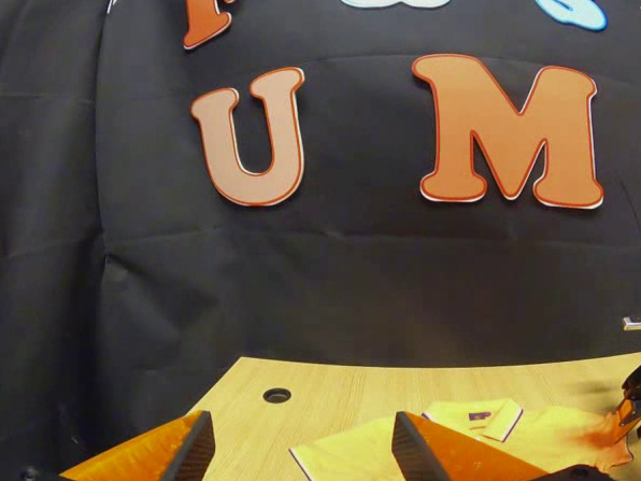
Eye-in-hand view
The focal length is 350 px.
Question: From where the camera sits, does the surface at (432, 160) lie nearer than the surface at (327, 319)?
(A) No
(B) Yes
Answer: (B) Yes

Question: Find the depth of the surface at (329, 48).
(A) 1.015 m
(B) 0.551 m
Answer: (B) 0.551 m

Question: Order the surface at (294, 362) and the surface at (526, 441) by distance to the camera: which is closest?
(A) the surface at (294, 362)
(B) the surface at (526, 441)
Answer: (B) the surface at (526, 441)

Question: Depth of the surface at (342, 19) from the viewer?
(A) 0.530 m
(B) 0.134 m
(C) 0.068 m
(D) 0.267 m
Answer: (A) 0.530 m

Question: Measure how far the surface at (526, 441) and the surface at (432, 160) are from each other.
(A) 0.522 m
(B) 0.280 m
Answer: (A) 0.522 m

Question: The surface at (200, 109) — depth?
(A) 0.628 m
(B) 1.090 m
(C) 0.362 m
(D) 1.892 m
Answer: (A) 0.628 m

